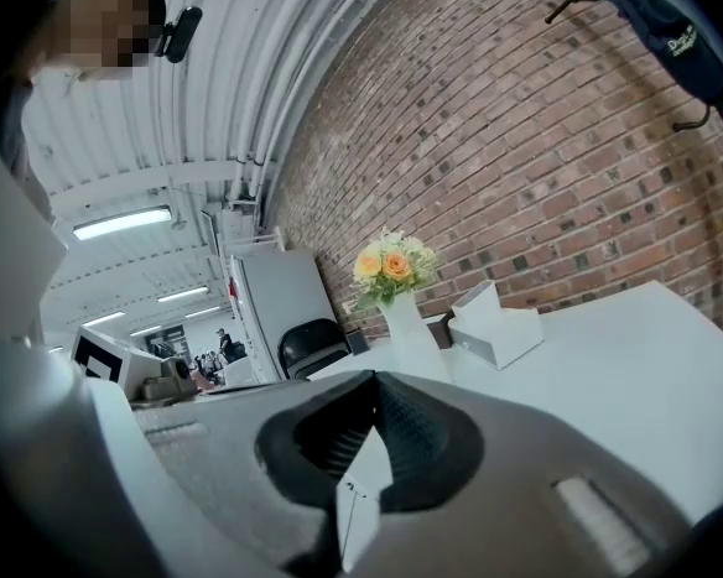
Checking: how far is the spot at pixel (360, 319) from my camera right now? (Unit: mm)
Estimated at 1224 millimeters.
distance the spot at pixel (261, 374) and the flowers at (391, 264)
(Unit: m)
They're about 1.574 meters apart.
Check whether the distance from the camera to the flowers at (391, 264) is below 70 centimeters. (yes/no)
Yes
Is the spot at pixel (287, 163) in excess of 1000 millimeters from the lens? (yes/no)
Yes
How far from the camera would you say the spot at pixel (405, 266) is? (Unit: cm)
Roughly 26.5 centimeters from the viewpoint.
